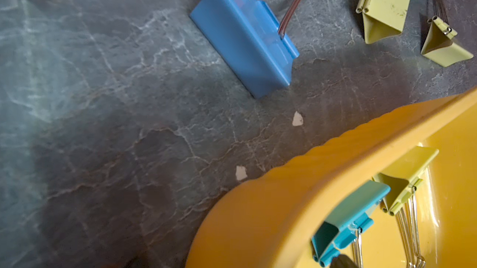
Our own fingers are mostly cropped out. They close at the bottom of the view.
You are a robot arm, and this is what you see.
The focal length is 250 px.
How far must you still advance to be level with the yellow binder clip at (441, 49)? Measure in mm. 176 mm more.
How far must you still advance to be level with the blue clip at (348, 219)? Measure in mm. 32 mm more.
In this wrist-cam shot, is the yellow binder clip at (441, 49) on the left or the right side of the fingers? Hmm, right.
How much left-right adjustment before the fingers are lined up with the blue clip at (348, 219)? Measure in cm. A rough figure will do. 6 cm to the right.
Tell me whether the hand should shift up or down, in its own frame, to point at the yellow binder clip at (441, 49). It's up in the gripper's frame.
